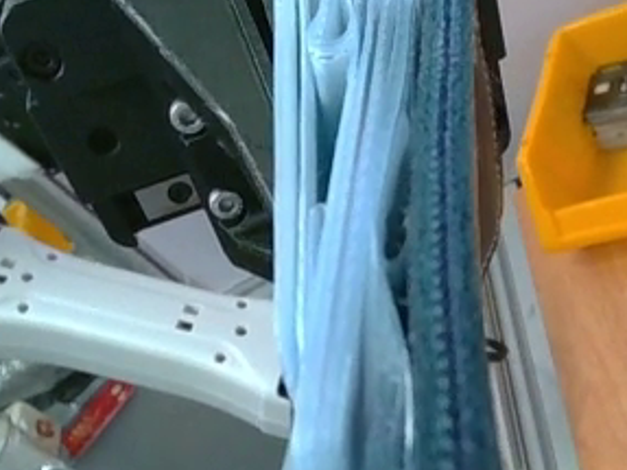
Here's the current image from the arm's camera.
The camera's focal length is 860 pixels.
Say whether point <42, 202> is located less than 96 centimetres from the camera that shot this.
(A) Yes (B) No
A
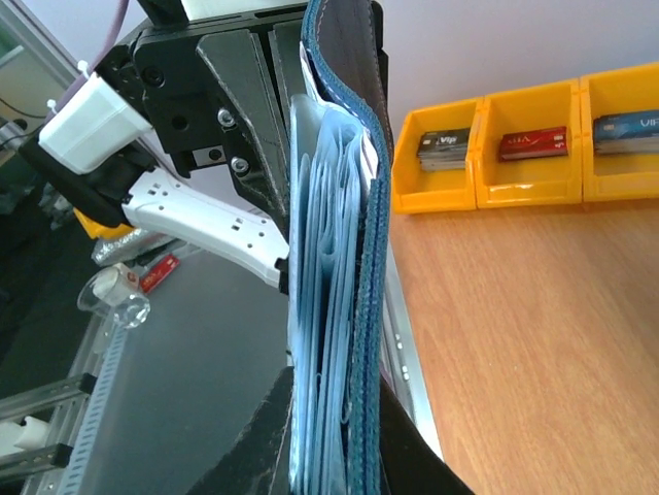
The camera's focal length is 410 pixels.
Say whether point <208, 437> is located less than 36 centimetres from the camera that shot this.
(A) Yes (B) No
B
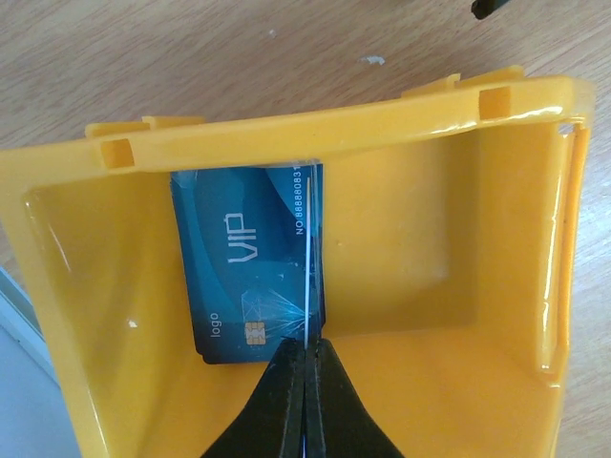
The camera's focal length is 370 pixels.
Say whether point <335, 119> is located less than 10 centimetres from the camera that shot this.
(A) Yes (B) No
A
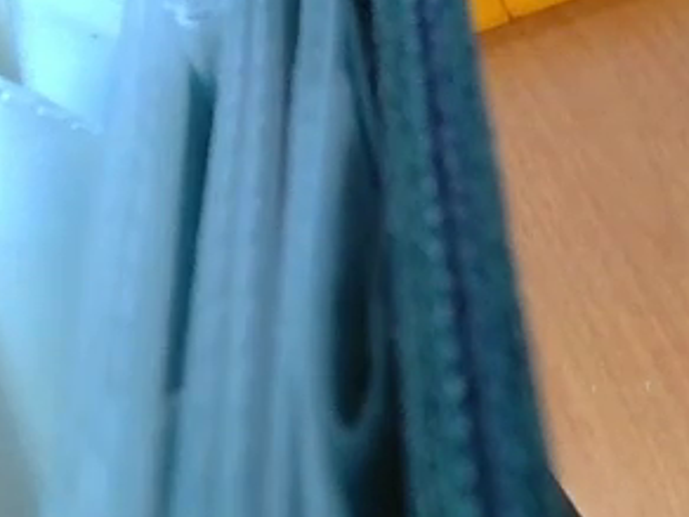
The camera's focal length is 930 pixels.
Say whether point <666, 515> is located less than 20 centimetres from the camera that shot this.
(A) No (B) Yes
A
